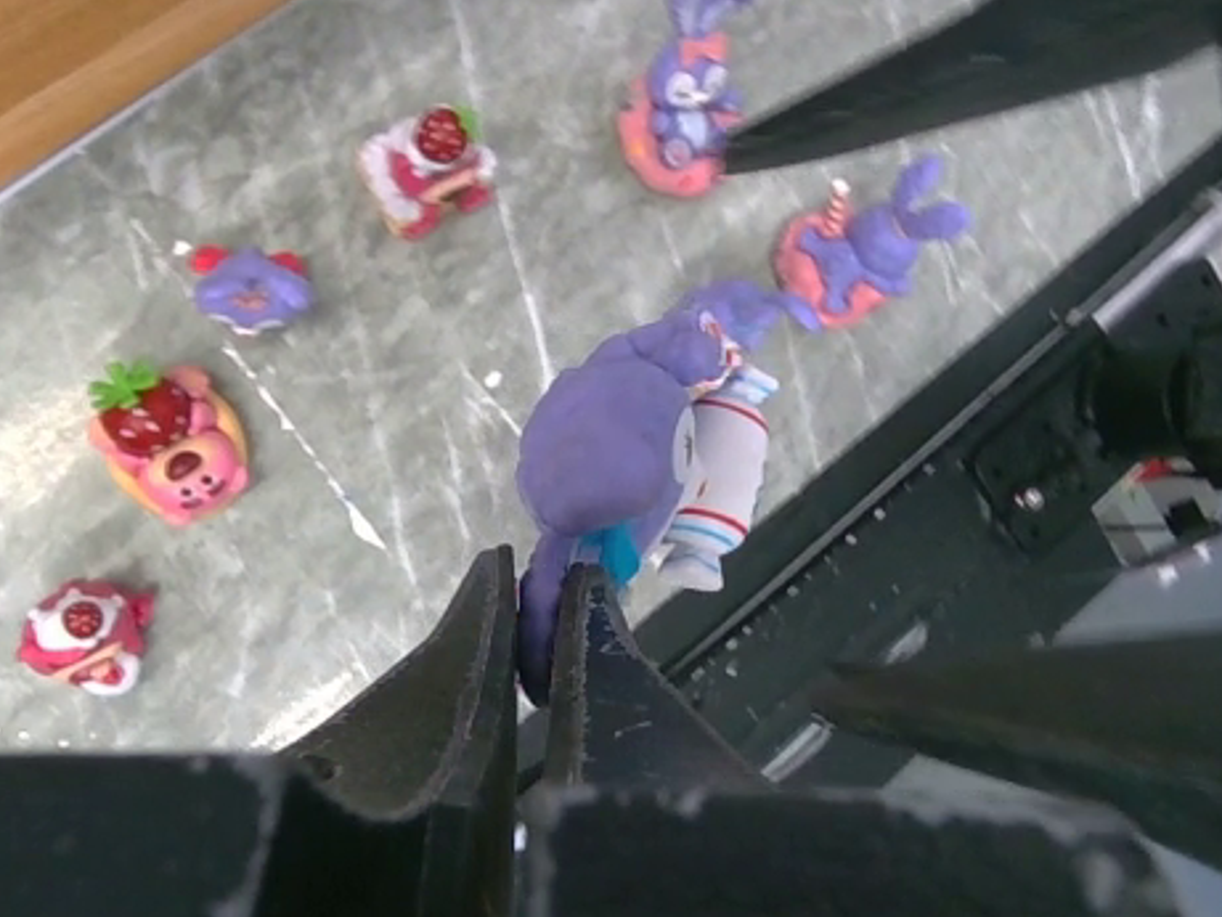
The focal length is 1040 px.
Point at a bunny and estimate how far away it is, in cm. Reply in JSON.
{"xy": [695, 104], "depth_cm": 46.1}
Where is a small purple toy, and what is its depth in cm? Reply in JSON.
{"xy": [247, 290], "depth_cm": 37.9}
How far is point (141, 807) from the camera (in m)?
0.033
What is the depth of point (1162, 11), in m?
0.110
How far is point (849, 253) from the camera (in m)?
0.491
